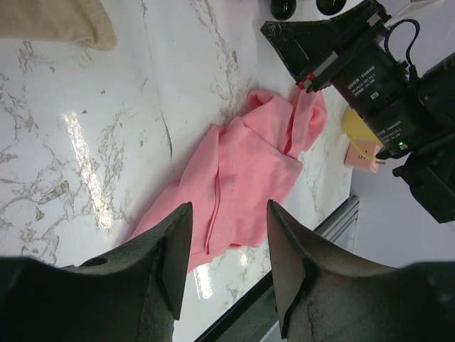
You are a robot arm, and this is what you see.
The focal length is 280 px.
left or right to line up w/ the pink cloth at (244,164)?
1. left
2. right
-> 2
